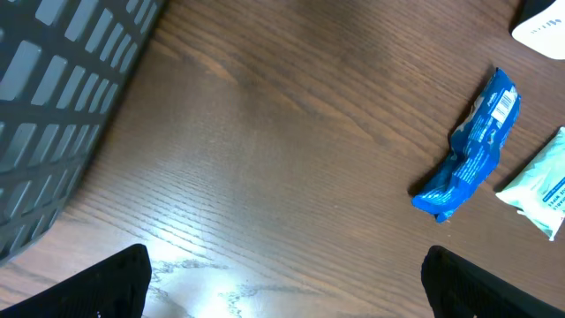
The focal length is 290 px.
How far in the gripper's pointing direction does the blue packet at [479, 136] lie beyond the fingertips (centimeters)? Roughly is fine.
About 21 cm

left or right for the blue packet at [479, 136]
Right

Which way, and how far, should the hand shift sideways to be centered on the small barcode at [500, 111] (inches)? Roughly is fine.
9 in to the right

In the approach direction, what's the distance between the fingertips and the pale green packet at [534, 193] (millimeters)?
About 220 mm

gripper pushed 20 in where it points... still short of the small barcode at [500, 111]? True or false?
False

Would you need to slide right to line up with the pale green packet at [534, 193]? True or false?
True

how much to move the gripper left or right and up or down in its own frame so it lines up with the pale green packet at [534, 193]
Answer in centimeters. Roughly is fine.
30 cm to the right, 11 cm down

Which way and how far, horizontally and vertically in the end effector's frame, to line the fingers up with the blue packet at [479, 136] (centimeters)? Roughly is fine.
21 cm to the right, 4 cm down

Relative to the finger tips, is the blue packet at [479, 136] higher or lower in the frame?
Higher

